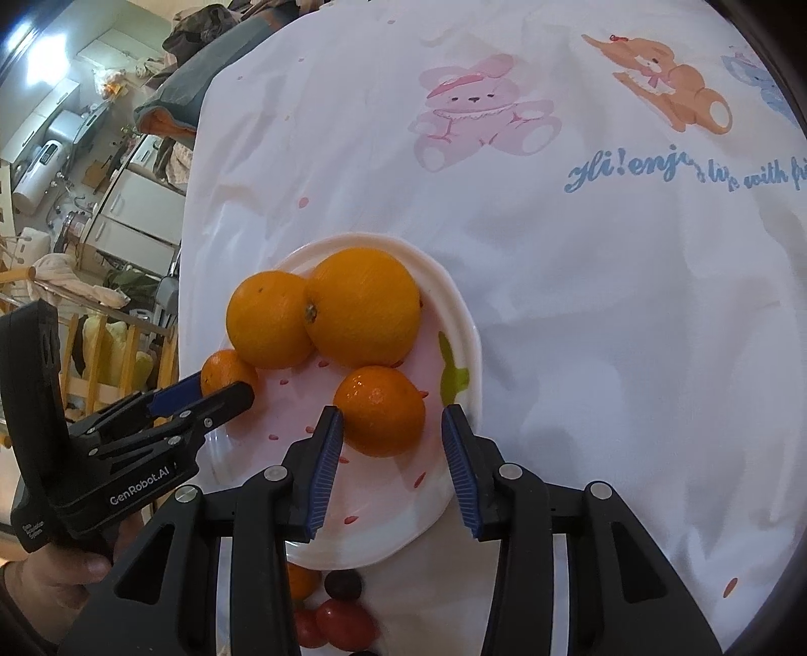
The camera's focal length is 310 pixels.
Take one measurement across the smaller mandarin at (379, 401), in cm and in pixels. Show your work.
Real size ≈ 4.1 cm
Opposite edges: (379, 366), (379, 457)
Apparent size = 457 − 366 = 91 px
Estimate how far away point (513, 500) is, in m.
0.066
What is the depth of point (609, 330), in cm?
10.7
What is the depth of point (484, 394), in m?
0.133
